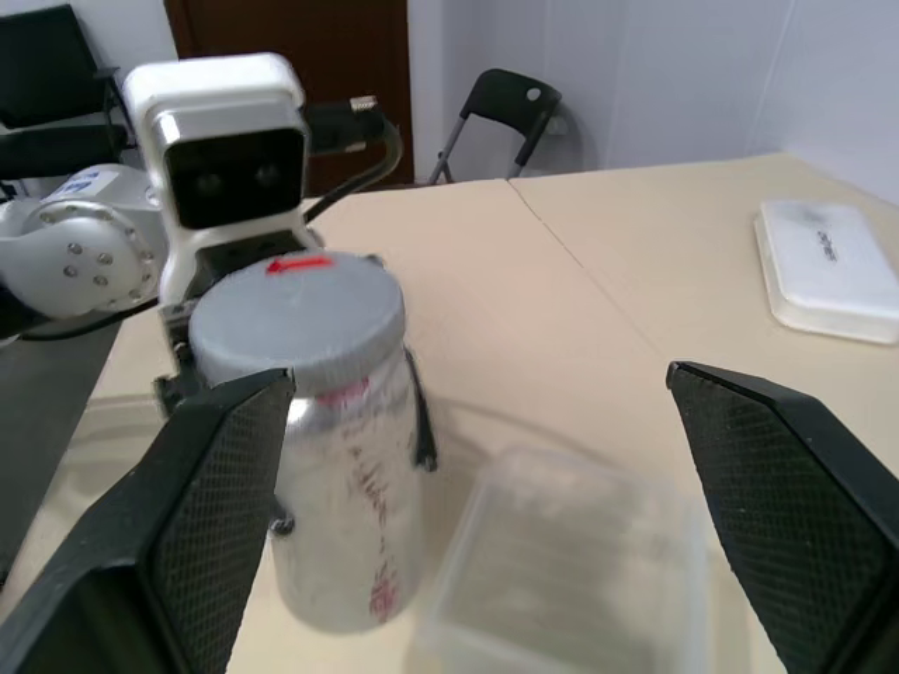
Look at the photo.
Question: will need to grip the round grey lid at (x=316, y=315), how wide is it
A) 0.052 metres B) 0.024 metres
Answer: A)

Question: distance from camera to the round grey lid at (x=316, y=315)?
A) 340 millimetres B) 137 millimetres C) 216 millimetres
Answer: B)

